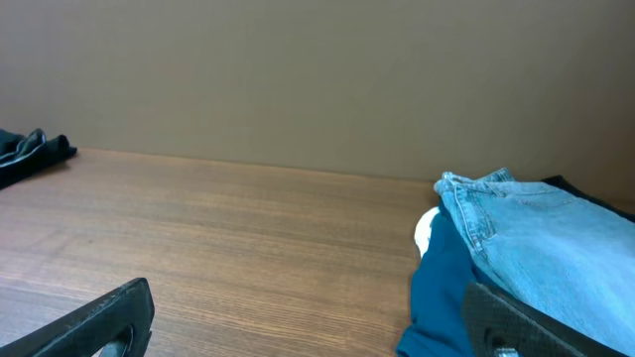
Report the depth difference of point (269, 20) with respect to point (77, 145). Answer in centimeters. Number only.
-18.6
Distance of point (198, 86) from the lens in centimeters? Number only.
60.5
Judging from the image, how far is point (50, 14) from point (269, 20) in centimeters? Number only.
42.2
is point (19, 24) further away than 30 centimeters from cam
yes
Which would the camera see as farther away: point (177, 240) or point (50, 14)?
point (50, 14)
